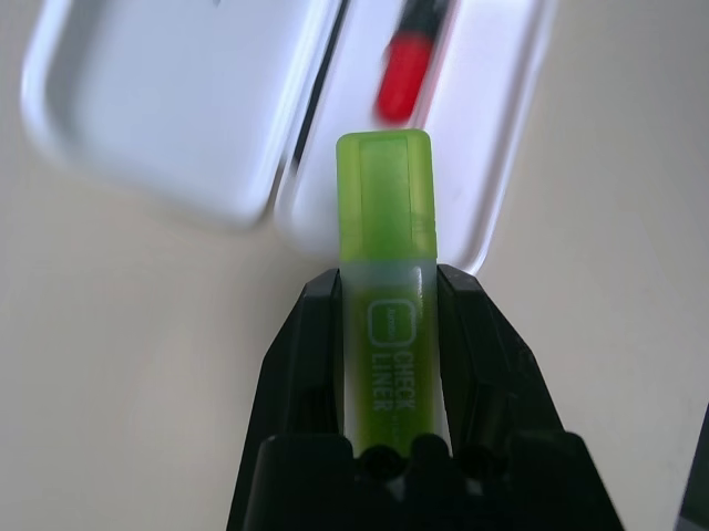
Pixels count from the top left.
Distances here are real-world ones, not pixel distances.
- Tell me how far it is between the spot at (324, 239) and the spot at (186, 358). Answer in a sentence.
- In the real scene, the spot at (324, 239) and the spot at (186, 358) are separated by 7.7 cm, point to point.
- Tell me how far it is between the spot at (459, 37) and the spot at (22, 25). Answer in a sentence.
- In the real scene, the spot at (459, 37) and the spot at (22, 25) are separated by 20.6 cm, point to point.
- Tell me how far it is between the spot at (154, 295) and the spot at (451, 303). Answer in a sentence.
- In the real scene, the spot at (154, 295) and the spot at (451, 303) are separated by 13.9 cm, point to point.
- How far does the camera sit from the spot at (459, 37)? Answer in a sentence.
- The spot at (459, 37) lies at roughly 18.1 cm from the camera.
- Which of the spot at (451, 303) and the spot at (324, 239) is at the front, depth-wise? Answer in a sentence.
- Between the spot at (451, 303) and the spot at (324, 239), the one more in the foreground is the spot at (451, 303).
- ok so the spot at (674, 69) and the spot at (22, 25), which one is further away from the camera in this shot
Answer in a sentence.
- Between the spot at (674, 69) and the spot at (22, 25), the greater distance from the camera belongs to the spot at (22, 25).
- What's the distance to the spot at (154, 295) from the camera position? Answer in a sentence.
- Seen from the camera, the spot at (154, 295) lies at a depth of 18.8 cm.
